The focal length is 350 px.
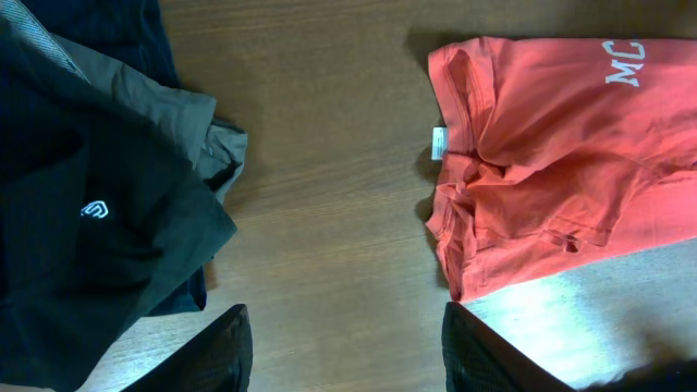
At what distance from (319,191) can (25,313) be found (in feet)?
0.783

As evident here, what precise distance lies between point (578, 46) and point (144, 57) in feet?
1.355

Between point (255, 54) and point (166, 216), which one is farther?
point (255, 54)

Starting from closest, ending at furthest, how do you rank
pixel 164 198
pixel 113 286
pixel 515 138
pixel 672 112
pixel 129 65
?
pixel 113 286 < pixel 164 198 < pixel 129 65 < pixel 515 138 < pixel 672 112

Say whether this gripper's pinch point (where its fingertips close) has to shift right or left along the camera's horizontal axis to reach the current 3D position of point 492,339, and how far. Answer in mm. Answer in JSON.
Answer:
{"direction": "right", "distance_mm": 30}

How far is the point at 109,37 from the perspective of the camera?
0.311 m

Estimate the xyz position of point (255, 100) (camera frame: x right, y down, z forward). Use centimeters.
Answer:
(-9.1, -9.2, 34.1)

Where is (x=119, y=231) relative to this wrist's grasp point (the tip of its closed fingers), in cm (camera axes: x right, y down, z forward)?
(-16.8, -0.8, 16.2)

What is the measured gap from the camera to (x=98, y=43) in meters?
0.310

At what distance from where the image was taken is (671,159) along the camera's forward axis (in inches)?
15.45

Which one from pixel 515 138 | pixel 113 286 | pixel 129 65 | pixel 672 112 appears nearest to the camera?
pixel 113 286

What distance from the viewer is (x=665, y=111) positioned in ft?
1.243

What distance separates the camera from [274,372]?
40.3 centimetres

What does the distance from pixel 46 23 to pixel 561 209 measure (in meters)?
0.505

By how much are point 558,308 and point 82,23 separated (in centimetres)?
57.7

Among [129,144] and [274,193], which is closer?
[129,144]

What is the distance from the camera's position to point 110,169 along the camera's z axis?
0.257m

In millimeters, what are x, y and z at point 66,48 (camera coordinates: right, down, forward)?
(-234, -123, 290)

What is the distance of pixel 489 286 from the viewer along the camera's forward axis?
0.391 metres

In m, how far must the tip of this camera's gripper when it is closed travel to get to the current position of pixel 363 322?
0.326

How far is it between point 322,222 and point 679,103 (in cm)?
40.6

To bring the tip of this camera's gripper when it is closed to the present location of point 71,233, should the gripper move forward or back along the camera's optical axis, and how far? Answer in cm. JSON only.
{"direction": "forward", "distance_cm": 13.3}

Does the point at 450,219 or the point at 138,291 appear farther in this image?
the point at 450,219

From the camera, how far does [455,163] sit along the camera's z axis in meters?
0.360

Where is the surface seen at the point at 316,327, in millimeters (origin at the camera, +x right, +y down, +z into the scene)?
(-38, 147, 396)

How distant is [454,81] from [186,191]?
26.5 centimetres

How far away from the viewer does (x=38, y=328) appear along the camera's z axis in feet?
0.739
